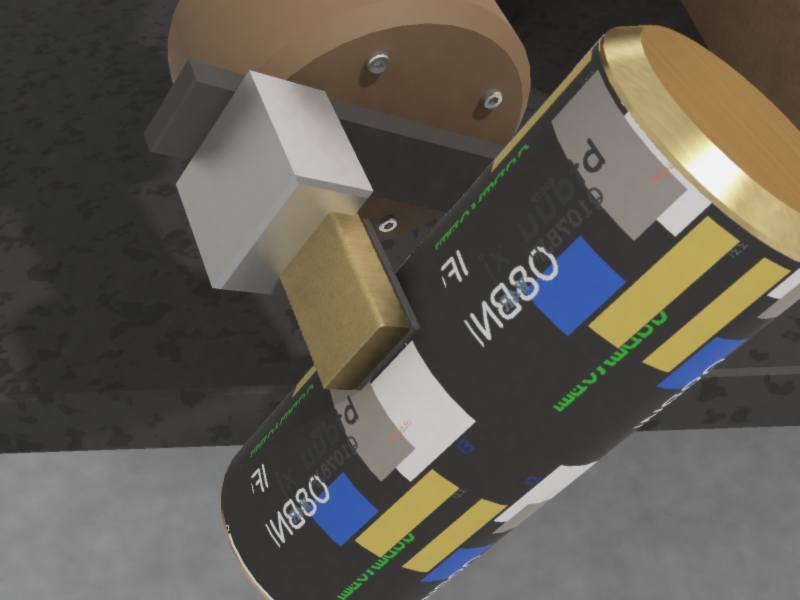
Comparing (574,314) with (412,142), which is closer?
(574,314)

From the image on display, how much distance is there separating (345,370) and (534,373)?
0.112 ft

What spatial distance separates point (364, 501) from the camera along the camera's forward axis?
19.2 centimetres

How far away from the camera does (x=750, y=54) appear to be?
19.46 inches

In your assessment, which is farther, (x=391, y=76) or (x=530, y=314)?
(x=391, y=76)

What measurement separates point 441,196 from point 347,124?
0.040m

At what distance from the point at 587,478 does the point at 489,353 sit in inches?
49.86

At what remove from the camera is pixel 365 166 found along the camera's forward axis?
225mm

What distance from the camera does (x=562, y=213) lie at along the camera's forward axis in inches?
6.20

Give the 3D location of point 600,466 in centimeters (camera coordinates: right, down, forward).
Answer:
(27.5, 22.8, 140.7)

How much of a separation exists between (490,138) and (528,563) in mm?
1111

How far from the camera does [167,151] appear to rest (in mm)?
199

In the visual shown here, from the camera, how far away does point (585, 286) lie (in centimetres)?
15.8

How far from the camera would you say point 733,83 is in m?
0.176

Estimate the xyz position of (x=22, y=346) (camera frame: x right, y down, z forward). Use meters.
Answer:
(-0.142, 0.018, 0.387)

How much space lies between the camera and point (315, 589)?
207 millimetres

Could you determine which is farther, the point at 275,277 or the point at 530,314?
the point at 275,277
